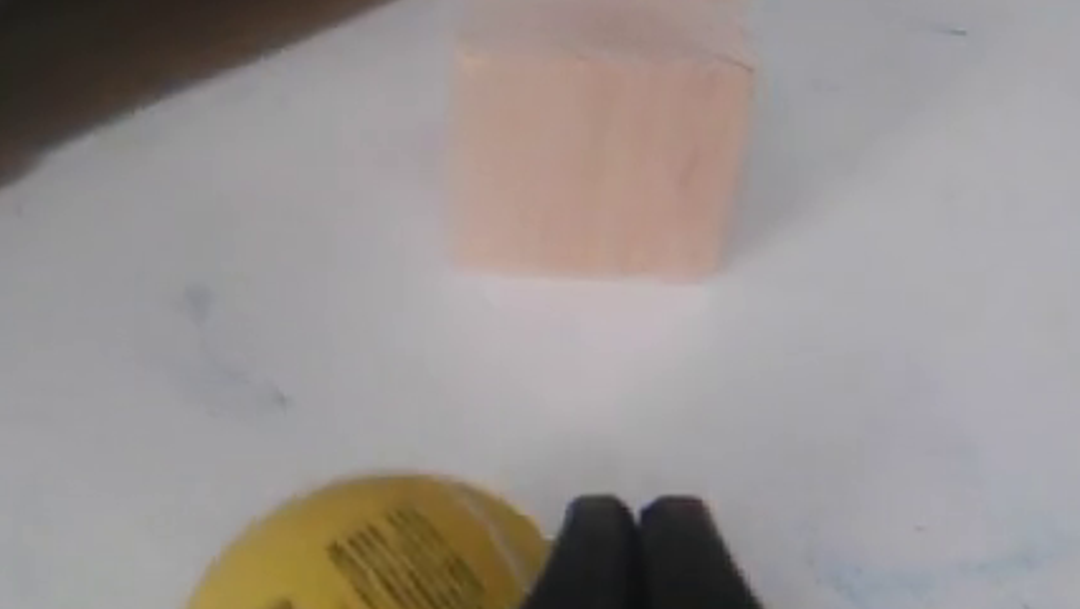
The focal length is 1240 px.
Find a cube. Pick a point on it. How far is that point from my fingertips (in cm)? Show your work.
Where the fingertips would meet: at (633, 588), depth ≈ 12.0 cm
Cube: at (607, 72), depth ≈ 23.5 cm
Ahead = object depth - fingertip depth = 23.5 - 12.0 = 11.5 cm
Right of the fingertips ≈ -0.3 cm
Down from the fingertips ≈ -6.6 cm
Straight-line distance = sqrt(ahead^2 + right^2 + down^2) = sqrt(11.5^2 + (-0.3)^2 + (-6.6)^2) = 13.3 cm
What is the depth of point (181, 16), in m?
0.306
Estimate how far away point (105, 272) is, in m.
0.256
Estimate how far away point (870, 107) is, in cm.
33.2
